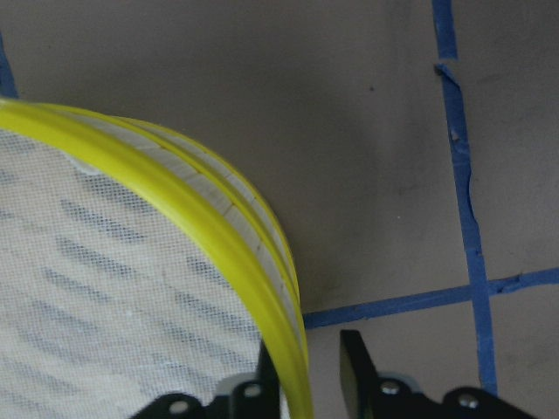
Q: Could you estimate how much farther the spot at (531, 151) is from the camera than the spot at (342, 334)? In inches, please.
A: 3.0 inches
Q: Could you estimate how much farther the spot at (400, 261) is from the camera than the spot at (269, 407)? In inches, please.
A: 5.2 inches
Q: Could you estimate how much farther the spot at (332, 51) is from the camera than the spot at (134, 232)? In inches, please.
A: 2.6 inches
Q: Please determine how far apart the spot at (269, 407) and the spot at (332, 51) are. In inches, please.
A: 7.1 inches
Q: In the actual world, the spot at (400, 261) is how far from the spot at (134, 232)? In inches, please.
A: 6.0 inches
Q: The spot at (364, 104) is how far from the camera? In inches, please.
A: 8.8 inches
